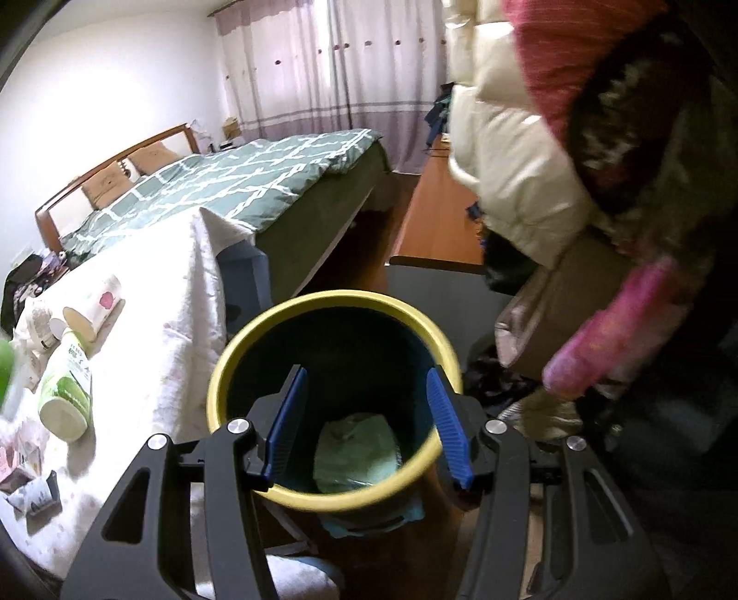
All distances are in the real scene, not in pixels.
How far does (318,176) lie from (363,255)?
0.688m

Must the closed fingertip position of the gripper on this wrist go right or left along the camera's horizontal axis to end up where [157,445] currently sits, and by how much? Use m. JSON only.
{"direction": "left", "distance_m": 0.061}

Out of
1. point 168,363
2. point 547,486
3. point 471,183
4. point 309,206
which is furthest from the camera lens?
point 309,206

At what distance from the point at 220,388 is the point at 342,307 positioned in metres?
0.165

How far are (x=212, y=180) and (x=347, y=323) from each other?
5.170 ft

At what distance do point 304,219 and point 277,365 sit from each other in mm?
872

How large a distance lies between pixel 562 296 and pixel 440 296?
41.2 cm

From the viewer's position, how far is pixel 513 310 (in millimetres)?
286

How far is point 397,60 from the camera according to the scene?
1965mm

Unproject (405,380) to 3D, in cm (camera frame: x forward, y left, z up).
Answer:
(33.9, -4.9, -9.7)

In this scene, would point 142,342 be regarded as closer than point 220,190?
Yes

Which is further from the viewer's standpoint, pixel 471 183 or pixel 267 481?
pixel 471 183

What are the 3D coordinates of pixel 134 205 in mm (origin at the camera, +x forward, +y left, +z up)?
(1487, 1723, 721)

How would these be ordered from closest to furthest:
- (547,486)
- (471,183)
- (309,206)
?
(547,486) < (471,183) < (309,206)

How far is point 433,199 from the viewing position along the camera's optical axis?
823 millimetres

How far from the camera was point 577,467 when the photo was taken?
2.00 inches

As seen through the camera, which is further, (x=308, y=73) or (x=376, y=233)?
(x=308, y=73)

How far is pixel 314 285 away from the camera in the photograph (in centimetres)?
155.0

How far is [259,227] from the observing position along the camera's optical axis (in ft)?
2.701

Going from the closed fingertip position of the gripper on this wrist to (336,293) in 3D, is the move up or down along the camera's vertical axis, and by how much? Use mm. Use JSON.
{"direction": "up", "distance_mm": 47}

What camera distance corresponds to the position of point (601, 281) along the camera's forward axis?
190 millimetres

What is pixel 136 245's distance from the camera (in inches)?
14.98

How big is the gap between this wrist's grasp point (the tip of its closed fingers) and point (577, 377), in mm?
166

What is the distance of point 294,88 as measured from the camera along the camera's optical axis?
7.732ft

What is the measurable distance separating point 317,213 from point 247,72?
276.8 cm

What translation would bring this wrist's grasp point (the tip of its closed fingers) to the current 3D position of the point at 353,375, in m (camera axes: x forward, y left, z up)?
(0.248, 0.018, -0.063)

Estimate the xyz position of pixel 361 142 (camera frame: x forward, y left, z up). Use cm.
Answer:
(162.1, 2.8, 102.4)
